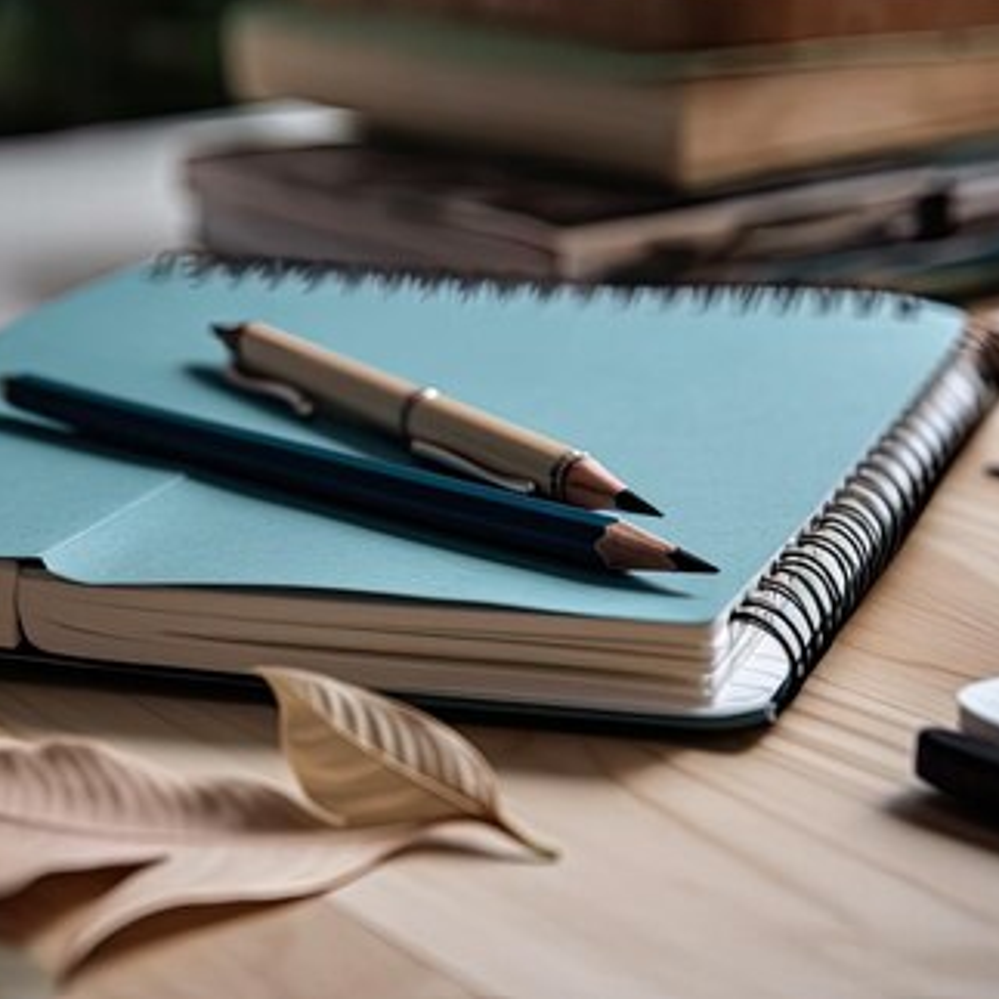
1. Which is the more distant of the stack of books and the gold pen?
The stack of books.
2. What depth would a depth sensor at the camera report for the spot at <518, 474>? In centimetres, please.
50.5 cm.
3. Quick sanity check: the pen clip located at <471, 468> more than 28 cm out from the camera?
Yes.
